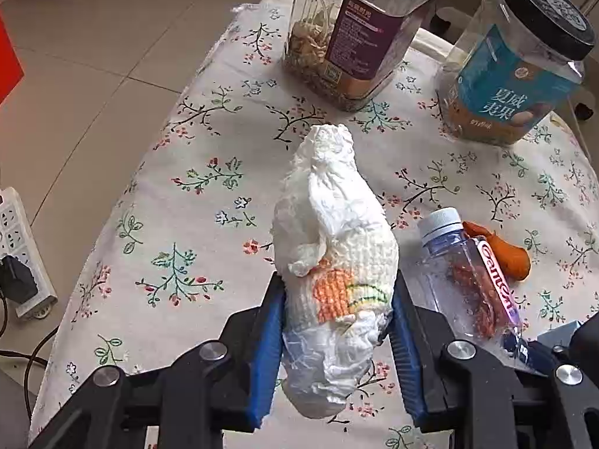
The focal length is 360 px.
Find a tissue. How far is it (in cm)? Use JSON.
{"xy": [333, 239], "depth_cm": 10.0}
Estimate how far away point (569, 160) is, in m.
0.384
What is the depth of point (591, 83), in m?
1.099
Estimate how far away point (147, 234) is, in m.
0.225
